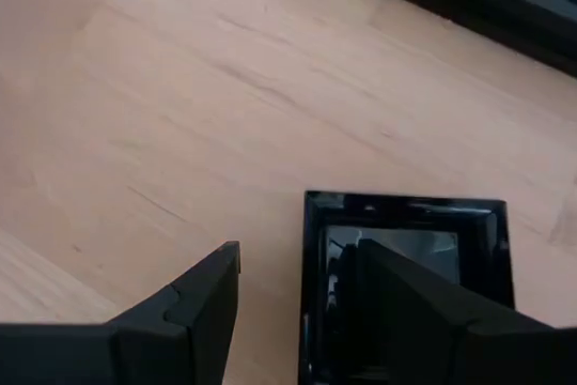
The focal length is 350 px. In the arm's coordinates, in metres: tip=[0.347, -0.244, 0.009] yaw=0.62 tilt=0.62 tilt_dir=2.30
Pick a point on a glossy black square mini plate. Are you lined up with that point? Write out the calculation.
Glossy black square mini plate: pixel (420, 251)
Going straight down, the gripper lands at: (295, 253)
Offset right in the image ~ 0.037 m
Offset up in the image ~ 0.000 m
Image right, in the arm's axes = (cos(yaw), sin(yaw)) = (cos(0.62), sin(0.62)) = (0.814, 0.581)
Image up, in the arm's axes = (-sin(yaw), cos(yaw)) = (-0.581, 0.814)
Move = offset right * image right + offset up * image up = 0.037 * (0.814, 0.581) + 0.000 * (-0.581, 0.814) = (0.030, 0.021) m
Goal = tip + move = (0.347, -0.244) + (0.030, 0.021) = (0.377, -0.223) m
Distance to move = sqrt(0.030**2 + 0.021**2) = 0.037 m
Lined up (within 0.02 m)? 0.037 >= 0.02, so no
